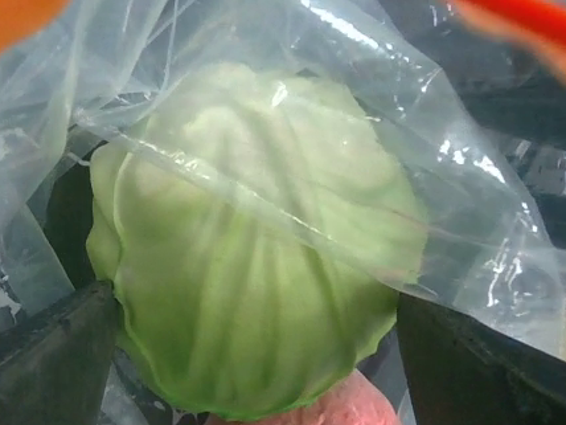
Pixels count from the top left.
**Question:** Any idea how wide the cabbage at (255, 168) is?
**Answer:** 7.9cm

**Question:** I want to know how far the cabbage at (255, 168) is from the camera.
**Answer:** 13.2cm

